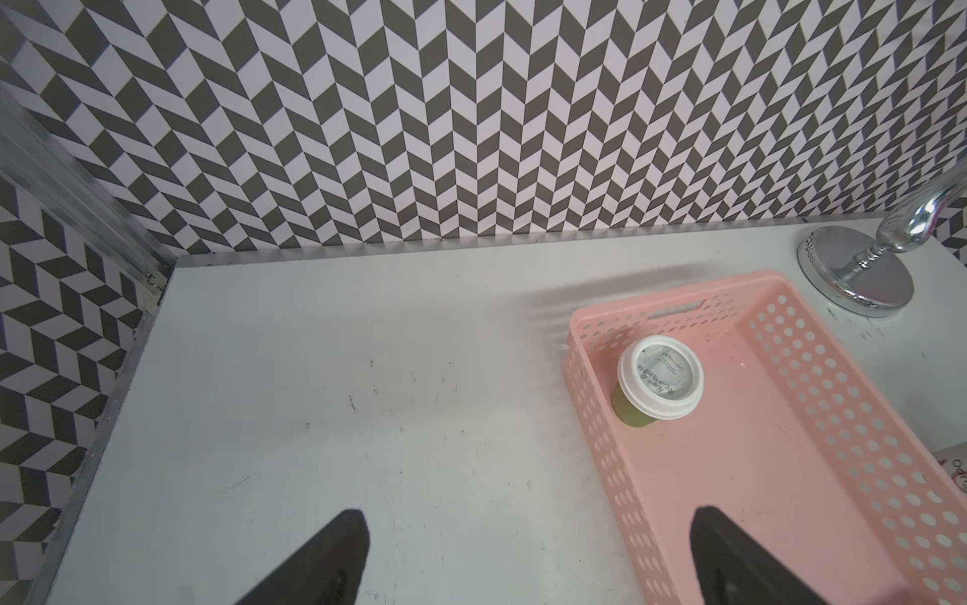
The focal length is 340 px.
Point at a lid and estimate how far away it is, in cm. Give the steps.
Location: (660, 368)
Edges: (629, 400), (695, 355)
Apparent size = sqrt((695 - 629)^2 + (400 - 355)^2) = 80 px
Physical size ≈ 7.4 cm
Depth = focal length * physical size / apparent size = 340 * 7.4 / 80 = 31.4 cm
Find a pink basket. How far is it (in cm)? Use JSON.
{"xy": [793, 448], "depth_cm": 35.3}
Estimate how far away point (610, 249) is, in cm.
48.0
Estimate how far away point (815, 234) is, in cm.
51.6
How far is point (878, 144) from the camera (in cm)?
48.2
